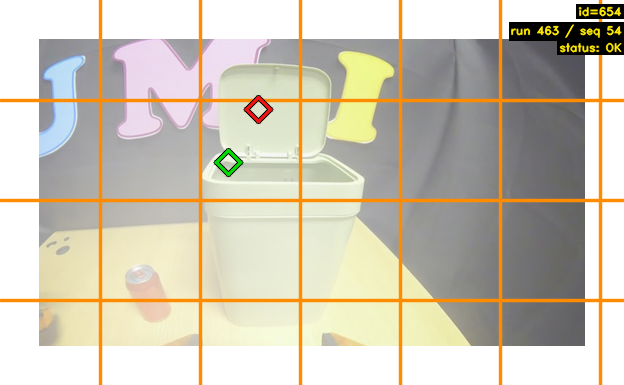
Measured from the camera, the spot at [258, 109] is 15.5 inches away.
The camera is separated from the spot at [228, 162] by 15.7 inches.
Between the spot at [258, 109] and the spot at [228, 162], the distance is 4.7 inches.
